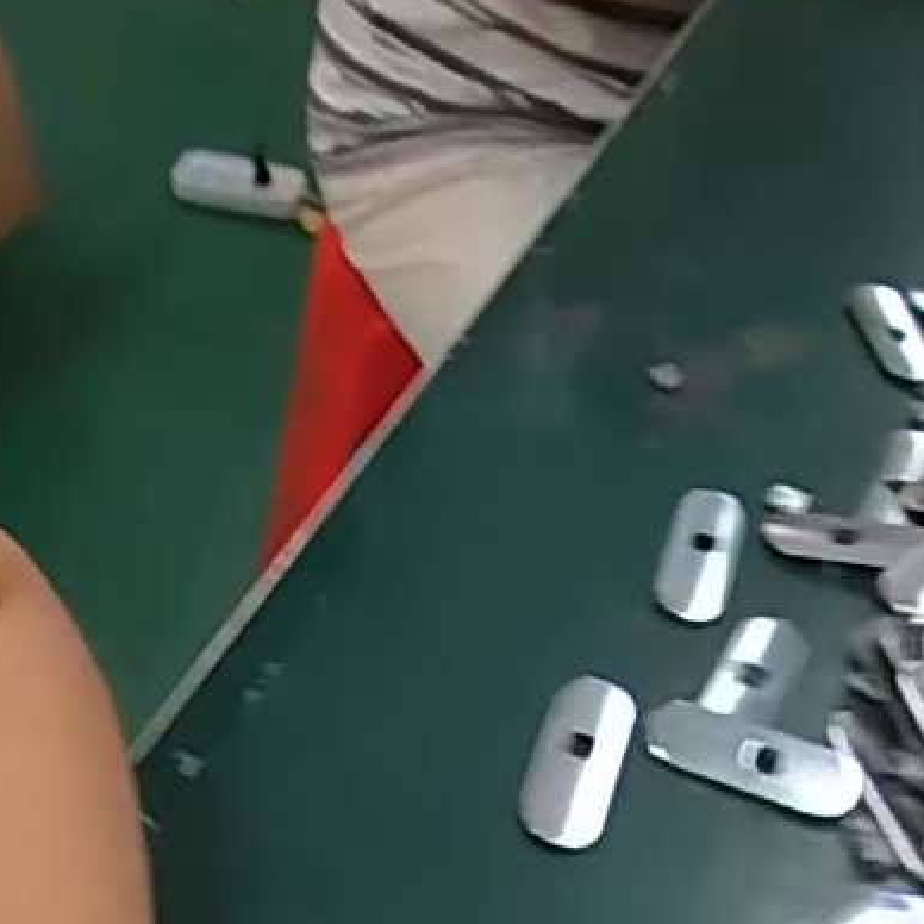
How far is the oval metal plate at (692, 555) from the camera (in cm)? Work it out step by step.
Opposite edges: (720, 490), (684, 622)
Actual span ≈ 4.2 cm
Apparent span = √((720 - 684)² + (622 - 490)²) = 137 px
Focal length ≈ 1400 px
Distance from the camera = focal length · actual span / apparent span = 1400 · 4.2 / 137 = 42.9 cm
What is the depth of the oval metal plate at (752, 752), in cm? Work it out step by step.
Opposite edges: (643, 721), (859, 798)
Actual span ≈ 6.0 cm
Apparent span = √((859 - 643)² + (798 - 721)²) = 229 px
Distance from the camera = focal length · actual span / apparent span = 1400 · 6.0 / 229 = 36.7 cm
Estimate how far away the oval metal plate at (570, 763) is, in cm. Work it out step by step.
Opposite edges: (601, 678), (550, 846)
Actual span ≈ 4.6 cm
Apparent span = √((601 - 550)² + (846 - 678)²) = 176 px
Distance from the camera = focal length · actual span / apparent span = 1400 · 4.6 / 176 = 36.6 cm
